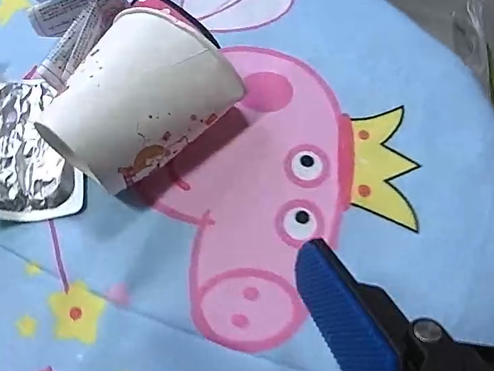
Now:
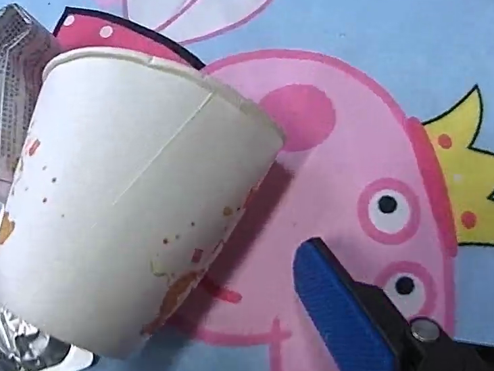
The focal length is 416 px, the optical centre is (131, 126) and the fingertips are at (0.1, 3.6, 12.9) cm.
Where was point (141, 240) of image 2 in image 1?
[137, 110]
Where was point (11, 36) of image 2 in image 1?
out of view
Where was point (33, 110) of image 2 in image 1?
[101, 38]
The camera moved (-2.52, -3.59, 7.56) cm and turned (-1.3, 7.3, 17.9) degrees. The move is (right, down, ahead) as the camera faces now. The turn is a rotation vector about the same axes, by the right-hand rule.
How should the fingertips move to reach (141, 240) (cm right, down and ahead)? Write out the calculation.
In image 1: (137, 110)
Lens distortion: small
Without the rotation = (137, 110) rotated by (1.3, -7.3, -17.9) degrees = (78, 108)
Disparity in y = 108 - 240 = -132 px
Pixels from centre = 108 - 126 = -18 px
Depth = (focal length * move down - pixels from centre * move ahead) / disparity = (416 * (-3.59) - (-18) * 7.56) / (-132) = (-1493.44 - (-136.08)) / (-132) = -1357.36 / (-132) = 10.3 cm
Right of the camera = (x - centre x) * depth / focal length = (141 - 131) * 10.3 / 416 = 0.2 cm
Down from the camera = (y - centre y) * depth / focal length = (240 - 126) * 10.3 / 416 = 2.8 cm
Offset = (right, down, depth) - fingertips = (0.2, 2.8, 10.3) - (0.1, 3.6, 12.9) = (0.1, -0.8, -2.6) cm
Between the fingers? maybe
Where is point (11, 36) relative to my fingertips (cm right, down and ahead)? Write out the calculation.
In image 1: out of view, so can't triangulate
Estimated depth ~ 15.9 cm
Right of the camera ~ -4.8 cm
Down from the camera ~ -3.6 cm
Offset = (right, down, depth) - fingertips = (-4.8, -3.6, 15.9) - (0.1, 3.6, 12.9) = (-4.9, -7.2, 3.0) cm
Between the fingers? no
